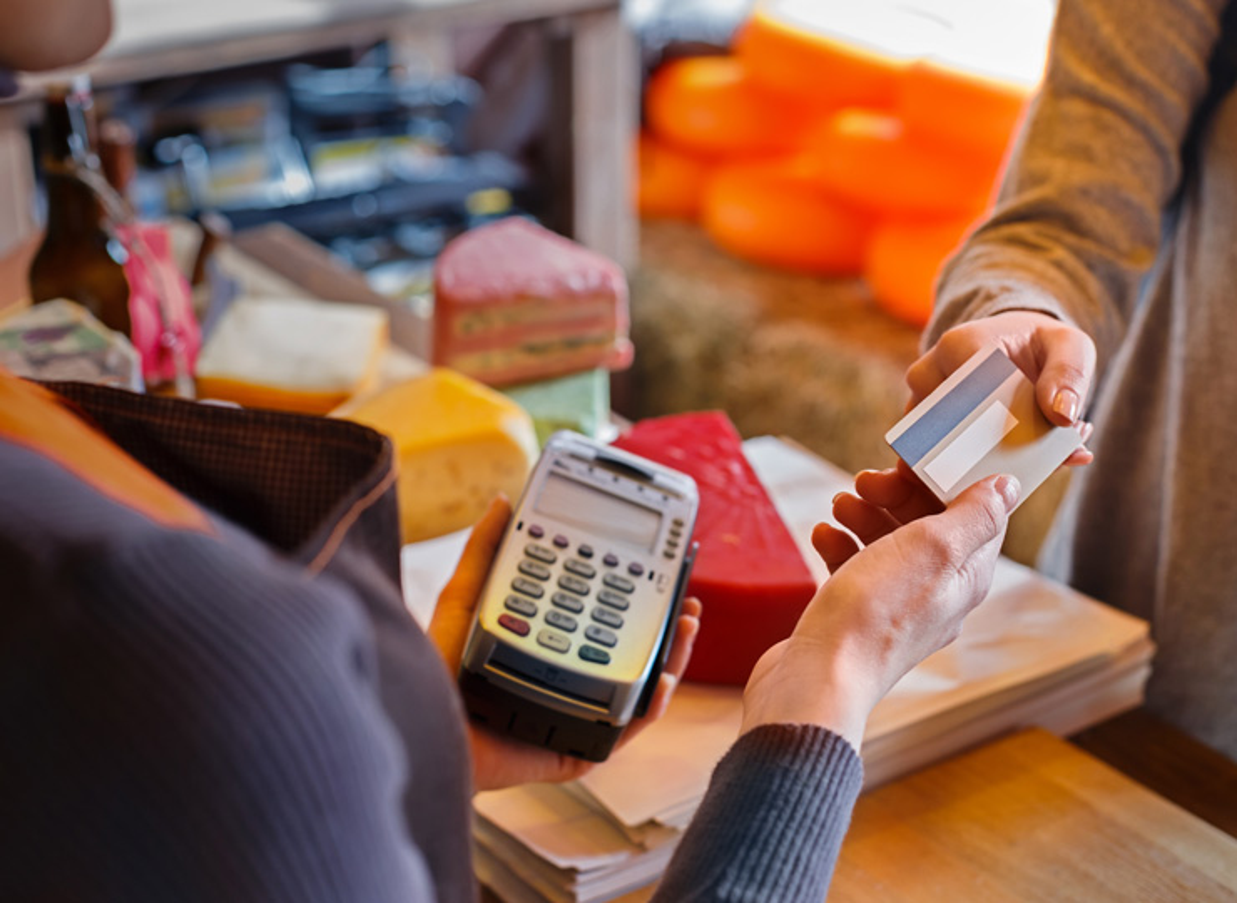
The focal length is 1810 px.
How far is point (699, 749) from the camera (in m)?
1.022
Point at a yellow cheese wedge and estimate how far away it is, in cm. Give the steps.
Position in the image: (450, 448)
Endpoints: (395, 387), (512, 502)
Span in pixels = √((512 - 395)² + (502 - 387)²) = 164 px
Real span ≈ 11.4 cm
Distance from the camera = focal length · real span / span in pixels = 1810 · 11.4 / 164 = 125.8 cm
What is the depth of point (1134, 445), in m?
1.294
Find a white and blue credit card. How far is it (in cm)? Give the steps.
Position in the image: (982, 430)
Endpoints: (885, 438), (1075, 427)
Span in pixels = √((1075 - 885)² + (438 - 427)²) = 190 px
Real span ≈ 9.8 cm
Distance from the camera = focal length · real span / span in pixels = 1810 · 9.8 / 190 = 93.4 cm
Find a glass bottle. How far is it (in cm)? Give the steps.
Position in the image: (77, 214)
Endpoints: (61, 84), (107, 325)
Span in pixels = √((107 - 61)² + (325 - 84)²) = 245 px
Real span ≈ 17.4 cm
Distance from the camera = focal length · real span / span in pixels = 1810 · 17.4 / 245 = 128.5 cm
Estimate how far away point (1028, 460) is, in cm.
92.8
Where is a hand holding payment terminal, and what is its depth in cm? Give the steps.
Position in the image: (580, 599)
Endpoints: (534, 743), (627, 452)
Span in pixels = √((627 - 534)² + (743 - 452)²) = 305 px
Real span ≈ 16.2 cm
Distance from the camera = focal length · real span / span in pixels = 1810 · 16.2 / 305 = 96.1 cm
